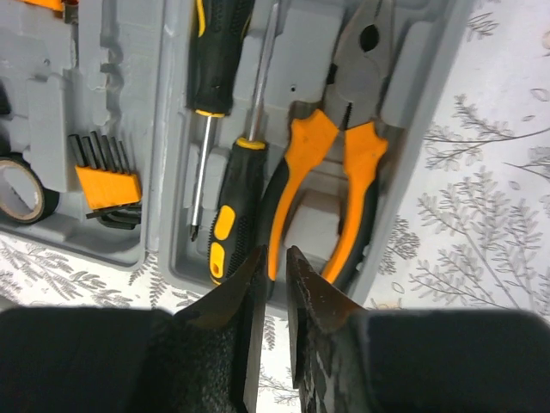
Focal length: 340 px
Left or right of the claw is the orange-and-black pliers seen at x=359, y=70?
Right.
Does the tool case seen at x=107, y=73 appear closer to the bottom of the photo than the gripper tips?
No.
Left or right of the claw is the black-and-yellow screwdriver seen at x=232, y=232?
Left.
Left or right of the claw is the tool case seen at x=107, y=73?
Left.
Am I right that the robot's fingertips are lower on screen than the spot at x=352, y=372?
No.
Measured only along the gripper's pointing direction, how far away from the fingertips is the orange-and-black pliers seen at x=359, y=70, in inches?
2.5 in.
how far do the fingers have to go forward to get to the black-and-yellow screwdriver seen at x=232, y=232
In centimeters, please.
2.4 cm.
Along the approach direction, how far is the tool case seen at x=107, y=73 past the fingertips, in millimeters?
81 mm.
